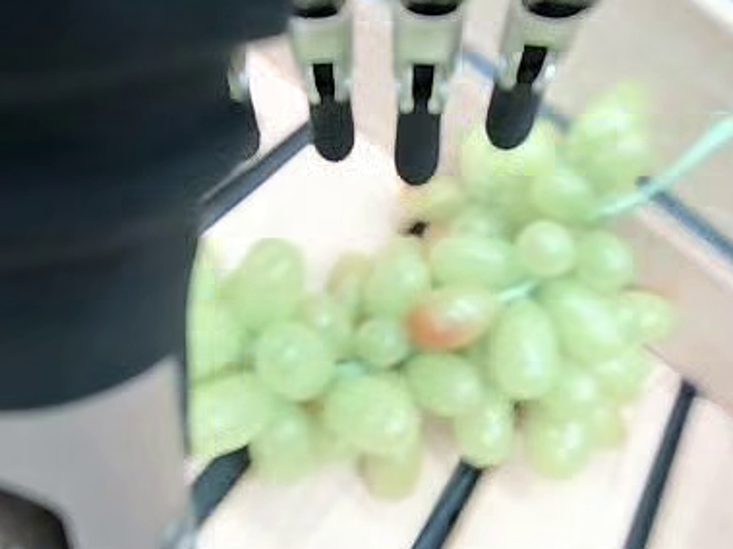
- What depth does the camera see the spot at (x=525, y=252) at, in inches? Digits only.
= 8.0
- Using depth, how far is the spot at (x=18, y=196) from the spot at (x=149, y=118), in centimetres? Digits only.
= 1.2
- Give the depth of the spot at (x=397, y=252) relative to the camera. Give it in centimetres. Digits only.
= 20.5
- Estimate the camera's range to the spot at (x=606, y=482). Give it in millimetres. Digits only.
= 237
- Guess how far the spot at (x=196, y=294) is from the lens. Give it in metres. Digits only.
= 0.189
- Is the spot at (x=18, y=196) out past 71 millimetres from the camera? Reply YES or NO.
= NO
